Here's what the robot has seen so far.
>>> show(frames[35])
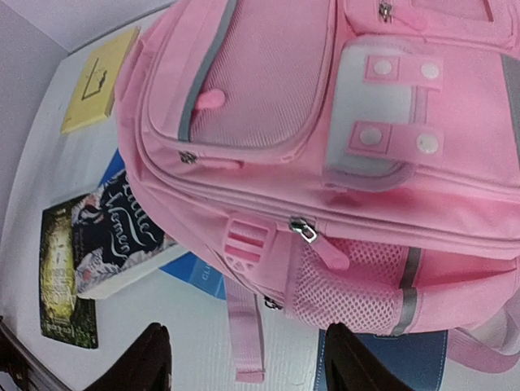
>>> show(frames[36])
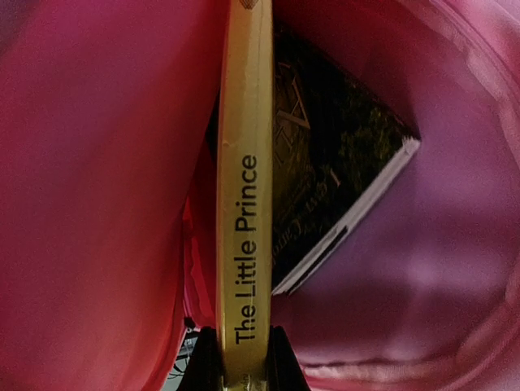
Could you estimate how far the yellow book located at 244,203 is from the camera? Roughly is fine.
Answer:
Around 7 cm.
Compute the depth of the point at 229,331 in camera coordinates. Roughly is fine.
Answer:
Around 7 cm.
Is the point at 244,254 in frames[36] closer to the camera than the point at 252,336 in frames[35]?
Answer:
Yes.
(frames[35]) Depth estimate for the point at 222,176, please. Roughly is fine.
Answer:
Around 19 cm.
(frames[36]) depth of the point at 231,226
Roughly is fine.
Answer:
Around 7 cm.
